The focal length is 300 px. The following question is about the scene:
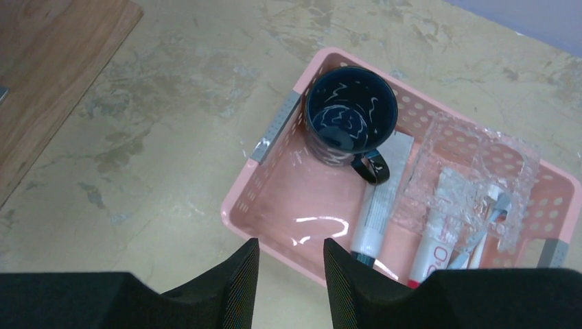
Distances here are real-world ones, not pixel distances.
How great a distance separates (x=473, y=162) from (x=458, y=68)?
5.73 inches

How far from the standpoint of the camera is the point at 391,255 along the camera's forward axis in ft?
1.127

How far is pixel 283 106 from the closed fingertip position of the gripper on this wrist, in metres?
0.171

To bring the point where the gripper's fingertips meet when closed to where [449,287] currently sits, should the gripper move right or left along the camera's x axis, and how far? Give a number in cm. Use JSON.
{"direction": "right", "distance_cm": 2.1}

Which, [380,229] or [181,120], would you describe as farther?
[181,120]

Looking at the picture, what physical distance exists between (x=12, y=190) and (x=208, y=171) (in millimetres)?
219

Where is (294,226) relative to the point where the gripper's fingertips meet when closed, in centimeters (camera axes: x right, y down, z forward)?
(0.0, 3.1, 19.9)

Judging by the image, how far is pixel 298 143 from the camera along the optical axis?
365 mm

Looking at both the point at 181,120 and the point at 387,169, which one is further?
the point at 181,120

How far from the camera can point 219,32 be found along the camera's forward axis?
393 millimetres

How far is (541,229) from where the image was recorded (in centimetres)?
29.5

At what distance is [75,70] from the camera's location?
356 millimetres

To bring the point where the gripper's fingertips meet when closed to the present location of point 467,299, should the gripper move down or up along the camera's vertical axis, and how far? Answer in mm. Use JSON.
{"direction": "up", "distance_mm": 21}

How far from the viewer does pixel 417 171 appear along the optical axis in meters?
0.285

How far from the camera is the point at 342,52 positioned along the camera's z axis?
30.3 cm

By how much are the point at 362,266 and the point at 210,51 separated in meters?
0.368

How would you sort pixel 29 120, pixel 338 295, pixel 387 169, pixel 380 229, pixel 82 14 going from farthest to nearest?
pixel 82 14, pixel 29 120, pixel 380 229, pixel 387 169, pixel 338 295

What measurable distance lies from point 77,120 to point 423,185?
1.396 feet

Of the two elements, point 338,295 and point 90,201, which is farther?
point 90,201

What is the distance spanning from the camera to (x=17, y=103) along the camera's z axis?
1.129ft

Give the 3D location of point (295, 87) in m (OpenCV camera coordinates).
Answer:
(-0.001, -0.080, 0.293)

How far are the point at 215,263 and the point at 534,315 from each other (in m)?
0.336

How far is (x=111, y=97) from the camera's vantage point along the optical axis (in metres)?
0.366

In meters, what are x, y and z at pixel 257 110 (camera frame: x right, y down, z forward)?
(-0.048, -0.073, 0.373)

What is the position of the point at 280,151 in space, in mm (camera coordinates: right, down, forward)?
(-18, -19, 340)

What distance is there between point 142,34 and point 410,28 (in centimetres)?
36.0

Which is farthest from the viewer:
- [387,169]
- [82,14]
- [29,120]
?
[82,14]
